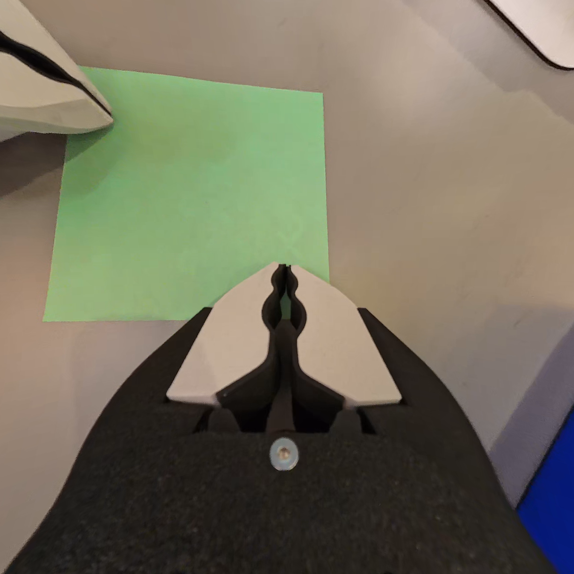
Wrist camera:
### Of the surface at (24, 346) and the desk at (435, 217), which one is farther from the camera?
That would be the desk at (435, 217).

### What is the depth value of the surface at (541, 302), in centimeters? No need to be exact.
16 centimeters from the camera.

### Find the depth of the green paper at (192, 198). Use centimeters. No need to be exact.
I'd say 14 centimeters.

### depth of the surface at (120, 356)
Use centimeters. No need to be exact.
The depth is 13 centimeters.

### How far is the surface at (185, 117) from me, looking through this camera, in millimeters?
I'd estimate 151 millimeters.

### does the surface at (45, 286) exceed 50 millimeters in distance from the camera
Yes.

